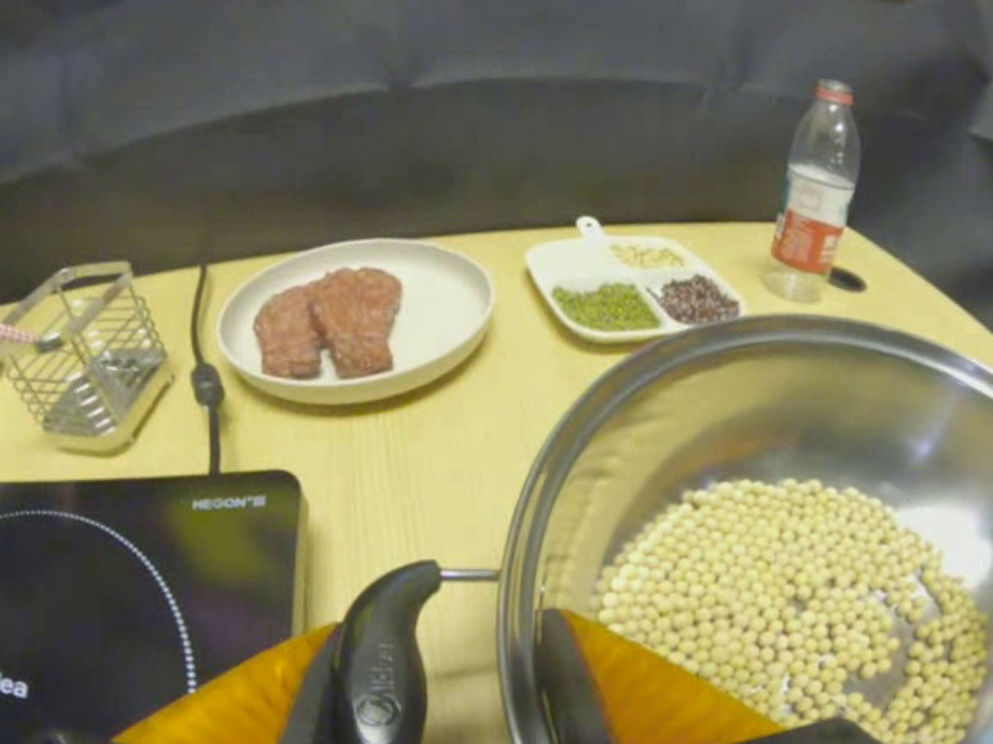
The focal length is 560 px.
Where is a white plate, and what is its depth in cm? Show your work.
Pixel: (439, 330)
Opposite edges: (217, 337), (491, 307)
Apparent span = √((491 - 217)² + (337 - 307)²) = 276 px
True span ≈ 21.9 cm
Depth = focal length × true span / apparent span = 560 × 21.9 / 276 = 44.4 cm
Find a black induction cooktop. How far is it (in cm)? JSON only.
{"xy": [65, 596], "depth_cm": 18.5}
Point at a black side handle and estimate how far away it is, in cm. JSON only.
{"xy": [376, 662], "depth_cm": 11.2}
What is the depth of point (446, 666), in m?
0.21
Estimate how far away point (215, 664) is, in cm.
16.5
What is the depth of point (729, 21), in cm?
39.5
